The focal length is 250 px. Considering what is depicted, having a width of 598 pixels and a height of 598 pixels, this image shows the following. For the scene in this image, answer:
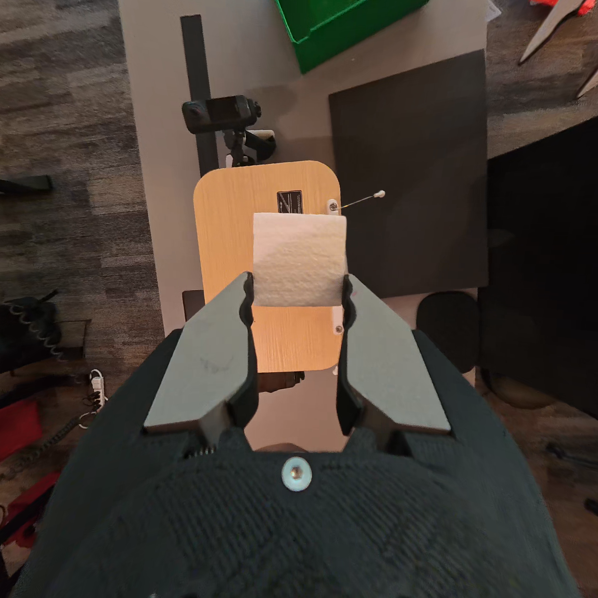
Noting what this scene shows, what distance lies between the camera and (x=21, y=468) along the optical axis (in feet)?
4.184

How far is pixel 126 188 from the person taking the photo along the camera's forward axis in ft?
4.700

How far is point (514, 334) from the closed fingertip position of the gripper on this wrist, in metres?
0.545

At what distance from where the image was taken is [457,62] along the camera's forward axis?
47.3 cm

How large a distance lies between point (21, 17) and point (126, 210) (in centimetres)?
113.4

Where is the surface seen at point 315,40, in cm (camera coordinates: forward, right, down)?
(45.7, 3.0, -47.0)

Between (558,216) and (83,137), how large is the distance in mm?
2077

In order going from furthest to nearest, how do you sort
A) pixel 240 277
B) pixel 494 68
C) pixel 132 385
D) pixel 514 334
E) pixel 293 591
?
pixel 494 68
pixel 514 334
pixel 240 277
pixel 132 385
pixel 293 591

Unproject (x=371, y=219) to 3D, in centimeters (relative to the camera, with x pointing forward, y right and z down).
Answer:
(54.8, 15.9, -17.4)

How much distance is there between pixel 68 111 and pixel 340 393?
7.078 feet

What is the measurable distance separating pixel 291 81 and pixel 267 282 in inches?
23.99

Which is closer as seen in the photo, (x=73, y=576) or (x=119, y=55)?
(x=73, y=576)

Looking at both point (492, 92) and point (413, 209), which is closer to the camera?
point (413, 209)

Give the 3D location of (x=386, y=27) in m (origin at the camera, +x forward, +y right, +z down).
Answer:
(0.501, 0.175, -0.542)

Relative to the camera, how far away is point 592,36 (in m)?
1.076

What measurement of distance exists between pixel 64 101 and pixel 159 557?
219.7 centimetres

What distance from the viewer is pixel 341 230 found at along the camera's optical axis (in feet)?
0.441

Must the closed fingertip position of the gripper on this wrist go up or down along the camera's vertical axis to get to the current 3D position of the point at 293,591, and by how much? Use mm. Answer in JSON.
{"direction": "down", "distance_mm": 58}

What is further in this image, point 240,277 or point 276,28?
point 276,28

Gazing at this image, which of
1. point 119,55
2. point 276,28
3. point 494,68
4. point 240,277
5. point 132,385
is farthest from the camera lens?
point 119,55

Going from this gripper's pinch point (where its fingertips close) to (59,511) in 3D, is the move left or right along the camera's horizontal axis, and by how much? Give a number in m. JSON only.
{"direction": "left", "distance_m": 0.046}

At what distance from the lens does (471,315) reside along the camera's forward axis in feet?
1.775

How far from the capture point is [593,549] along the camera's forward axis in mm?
1393

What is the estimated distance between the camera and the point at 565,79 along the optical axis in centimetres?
111.0

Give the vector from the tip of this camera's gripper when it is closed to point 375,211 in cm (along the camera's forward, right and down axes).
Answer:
(39.2, 16.6, -17.4)

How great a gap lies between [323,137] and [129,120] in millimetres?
1430

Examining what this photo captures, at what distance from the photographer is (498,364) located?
52.9 centimetres
